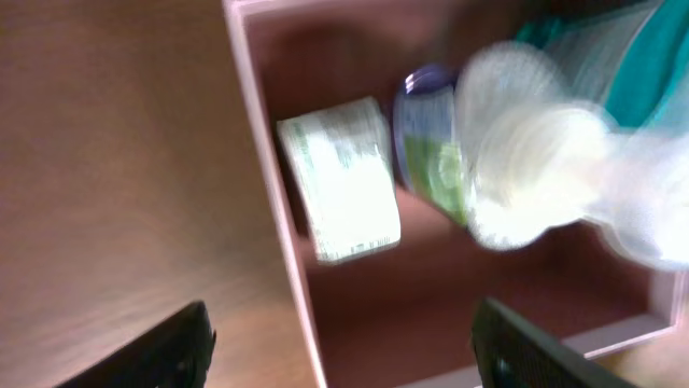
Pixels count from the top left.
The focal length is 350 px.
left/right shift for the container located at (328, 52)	left 10 millimeters
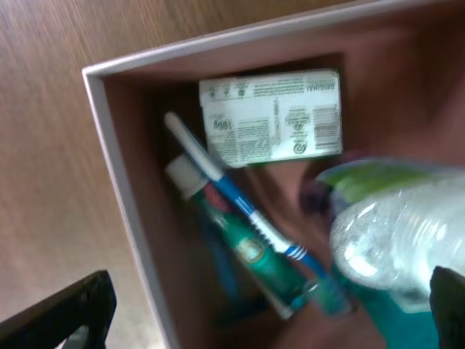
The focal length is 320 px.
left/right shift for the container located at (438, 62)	right 113 millimeters
